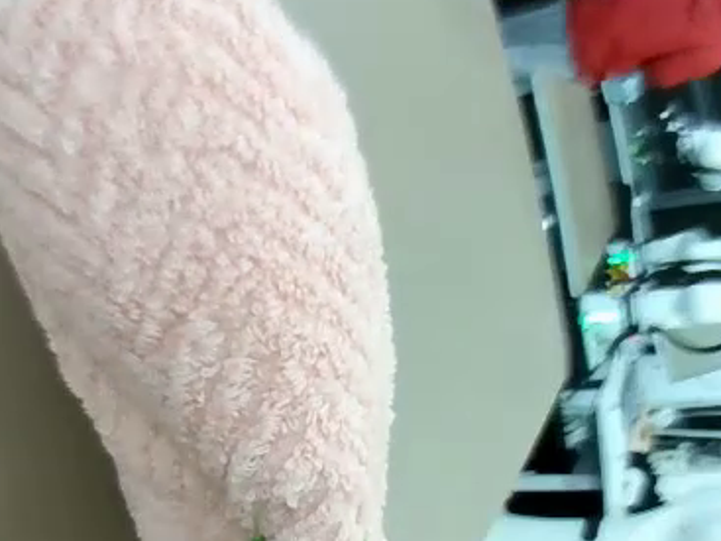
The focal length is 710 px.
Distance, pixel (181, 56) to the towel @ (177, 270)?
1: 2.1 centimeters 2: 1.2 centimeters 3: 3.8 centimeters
3
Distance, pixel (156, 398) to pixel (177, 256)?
2.6 centimeters
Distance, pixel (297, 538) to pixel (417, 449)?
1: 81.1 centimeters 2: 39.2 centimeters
2
